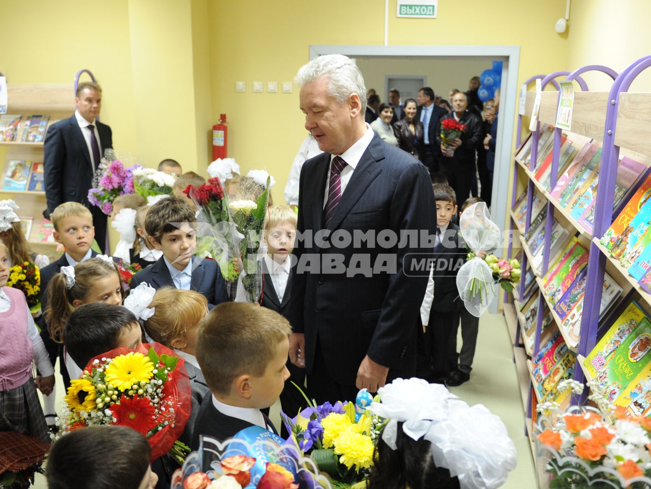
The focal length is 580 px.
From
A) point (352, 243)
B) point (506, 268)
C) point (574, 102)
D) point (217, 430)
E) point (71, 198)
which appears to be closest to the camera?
point (217, 430)

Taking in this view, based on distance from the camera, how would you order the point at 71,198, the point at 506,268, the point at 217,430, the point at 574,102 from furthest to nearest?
1. the point at 71,198
2. the point at 506,268
3. the point at 574,102
4. the point at 217,430

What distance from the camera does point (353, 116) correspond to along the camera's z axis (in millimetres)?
2069

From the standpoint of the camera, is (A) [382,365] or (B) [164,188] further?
(B) [164,188]

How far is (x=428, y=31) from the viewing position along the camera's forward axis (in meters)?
5.26

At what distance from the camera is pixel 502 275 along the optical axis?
11.2 feet

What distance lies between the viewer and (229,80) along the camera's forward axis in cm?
568

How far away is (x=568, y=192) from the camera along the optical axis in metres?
2.67

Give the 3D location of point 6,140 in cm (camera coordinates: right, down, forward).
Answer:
(-324, -106, 599)

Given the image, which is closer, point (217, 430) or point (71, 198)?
point (217, 430)

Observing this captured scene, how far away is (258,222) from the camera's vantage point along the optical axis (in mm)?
2435

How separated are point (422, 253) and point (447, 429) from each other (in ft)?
3.06

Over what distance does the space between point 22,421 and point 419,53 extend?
14.2 feet

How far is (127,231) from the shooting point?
11.5 feet

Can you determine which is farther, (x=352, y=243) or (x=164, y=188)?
(x=164, y=188)

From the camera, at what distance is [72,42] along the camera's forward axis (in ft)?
19.2

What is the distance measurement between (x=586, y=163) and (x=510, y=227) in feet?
9.19

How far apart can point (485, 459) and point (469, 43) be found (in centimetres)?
480

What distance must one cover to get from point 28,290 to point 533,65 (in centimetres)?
444

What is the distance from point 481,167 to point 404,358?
4.97 meters

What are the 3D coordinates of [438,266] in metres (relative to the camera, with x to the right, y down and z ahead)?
(0.71, 0.14, 3.61)

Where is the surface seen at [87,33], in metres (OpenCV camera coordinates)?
(-2.35, -2.08, 5.81)

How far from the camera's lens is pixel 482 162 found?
22.1 ft
